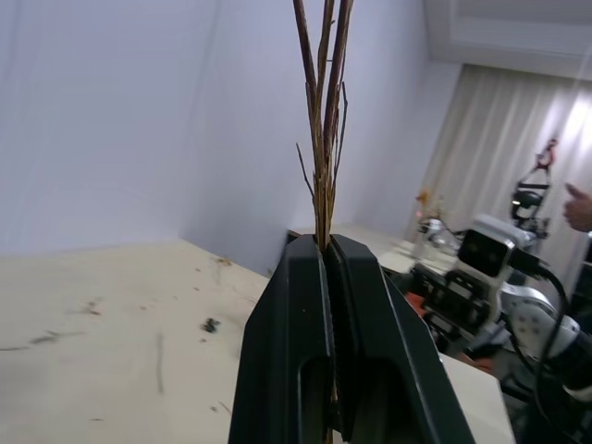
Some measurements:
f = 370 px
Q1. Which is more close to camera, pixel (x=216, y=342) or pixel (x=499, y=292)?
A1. Pixel (x=499, y=292)

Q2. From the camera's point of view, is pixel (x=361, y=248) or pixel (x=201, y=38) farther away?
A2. Pixel (x=201, y=38)

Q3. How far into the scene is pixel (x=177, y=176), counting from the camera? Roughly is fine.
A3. 83 cm

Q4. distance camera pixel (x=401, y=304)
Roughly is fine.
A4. 7 cm

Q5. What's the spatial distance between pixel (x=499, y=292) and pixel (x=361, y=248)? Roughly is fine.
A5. 28 cm

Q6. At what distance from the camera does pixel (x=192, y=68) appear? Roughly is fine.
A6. 77 cm

